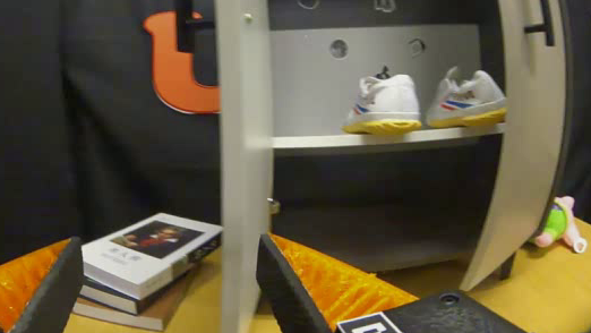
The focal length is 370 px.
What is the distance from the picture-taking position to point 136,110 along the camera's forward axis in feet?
2.961

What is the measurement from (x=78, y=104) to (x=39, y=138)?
0.188 m

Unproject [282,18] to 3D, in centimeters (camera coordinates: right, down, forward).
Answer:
(-1.4, -32.8, 66.5)

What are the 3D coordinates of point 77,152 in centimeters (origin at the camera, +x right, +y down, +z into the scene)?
(-63.2, -2.4, 92.8)

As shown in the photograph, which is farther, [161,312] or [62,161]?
[62,161]

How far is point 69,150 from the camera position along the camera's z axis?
34.73 inches

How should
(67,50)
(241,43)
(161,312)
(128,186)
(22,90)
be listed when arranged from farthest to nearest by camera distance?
(128,186), (67,50), (22,90), (161,312), (241,43)

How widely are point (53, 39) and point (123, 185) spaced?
525 millimetres

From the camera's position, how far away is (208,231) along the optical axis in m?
0.727

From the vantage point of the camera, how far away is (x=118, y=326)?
1.721 feet

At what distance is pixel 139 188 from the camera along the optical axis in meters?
0.982

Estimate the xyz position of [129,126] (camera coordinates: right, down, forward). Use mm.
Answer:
(-454, -117, 915)

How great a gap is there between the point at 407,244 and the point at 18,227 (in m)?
0.874

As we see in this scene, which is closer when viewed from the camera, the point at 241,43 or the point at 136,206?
the point at 241,43

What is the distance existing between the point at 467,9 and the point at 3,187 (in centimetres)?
116.8

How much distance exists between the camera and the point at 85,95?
0.868 metres

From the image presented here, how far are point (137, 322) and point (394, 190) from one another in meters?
0.575

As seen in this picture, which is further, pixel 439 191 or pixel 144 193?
pixel 144 193

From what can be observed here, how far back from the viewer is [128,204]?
1000 millimetres

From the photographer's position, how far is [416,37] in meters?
0.691

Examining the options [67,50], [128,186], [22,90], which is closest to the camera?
[22,90]

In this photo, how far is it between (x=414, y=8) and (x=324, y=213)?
0.503m

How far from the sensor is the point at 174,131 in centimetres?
93.0
